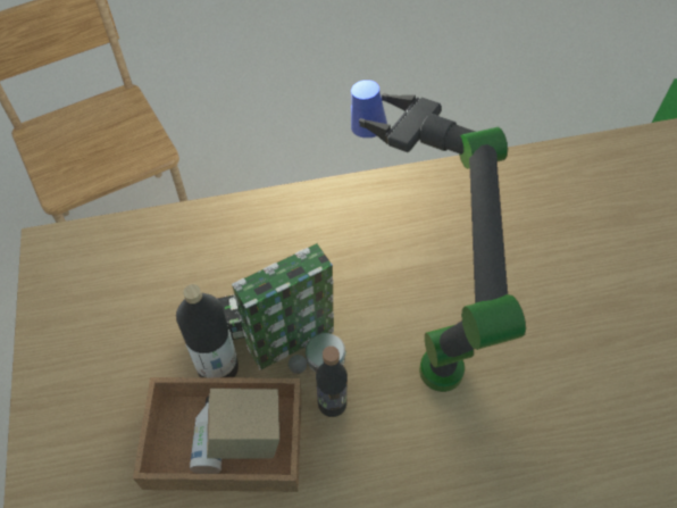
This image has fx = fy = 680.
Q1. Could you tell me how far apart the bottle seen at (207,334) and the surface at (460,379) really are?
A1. About 0.53 m.

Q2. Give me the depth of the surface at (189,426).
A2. About 1.37 m.

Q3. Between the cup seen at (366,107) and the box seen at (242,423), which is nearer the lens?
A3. The box.

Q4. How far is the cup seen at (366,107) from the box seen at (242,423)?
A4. About 0.69 m.

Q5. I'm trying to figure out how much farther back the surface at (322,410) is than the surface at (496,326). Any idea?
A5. About 0.34 m.

